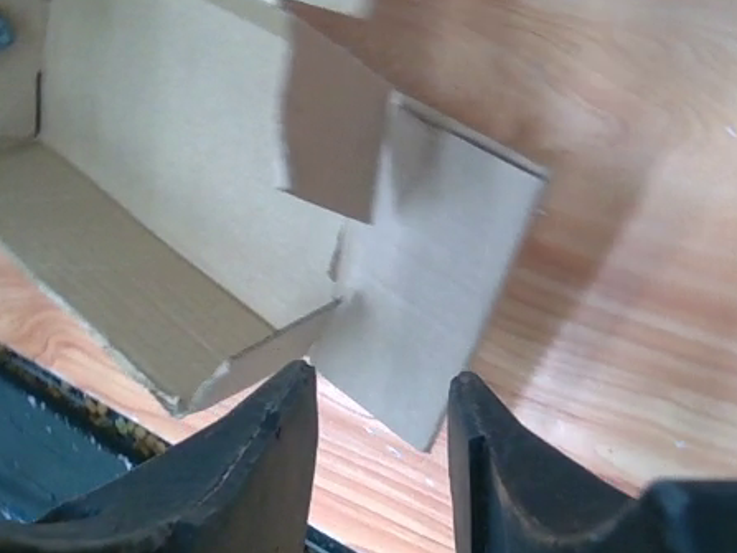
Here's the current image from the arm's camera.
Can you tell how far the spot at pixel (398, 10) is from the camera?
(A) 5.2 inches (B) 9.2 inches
B
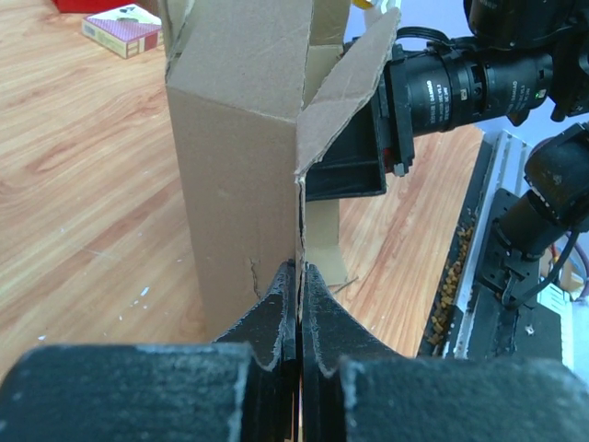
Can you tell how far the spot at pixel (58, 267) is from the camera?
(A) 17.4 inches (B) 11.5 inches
B
